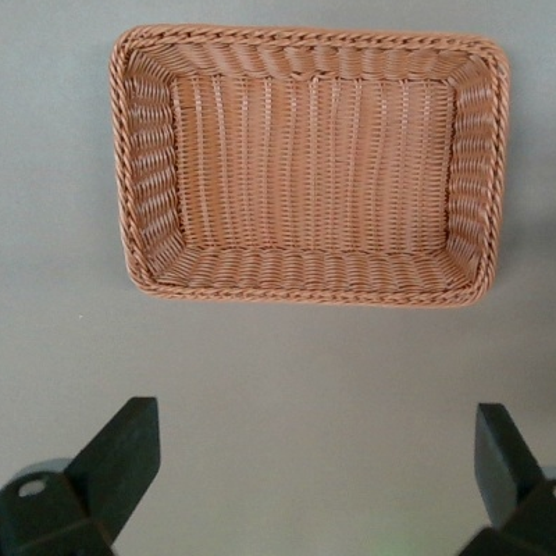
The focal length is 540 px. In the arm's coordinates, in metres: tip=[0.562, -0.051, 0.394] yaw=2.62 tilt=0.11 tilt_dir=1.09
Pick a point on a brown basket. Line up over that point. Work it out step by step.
Brown basket: at (299, 163)
Spot straight below the gripper: (339, 213)
Error right in the image ≈ -0.039 m
Error up in the image ≈ 0.052 m
Image right, in the arm's axes = (cos(yaw), sin(yaw)) = (cos(2.62), sin(2.62)) = (-0.867, 0.498)
Image up, in the arm's axes = (-sin(yaw), cos(yaw)) = (-0.498, -0.867)
Move = error right × image right + error up × image up = -0.039 × (-0.867, 0.498) + 0.052 × (-0.498, -0.867) = (0.008, -0.065) m
Goal = tip + move = (0.562, -0.051) + (0.008, -0.065) = (0.570, -0.116) m
Length of the move = √(0.008² + (-0.065)²) = 0.065 m
Lined up to begin with (within 0.02 m)? 0.065 ≥ 0.02, so no
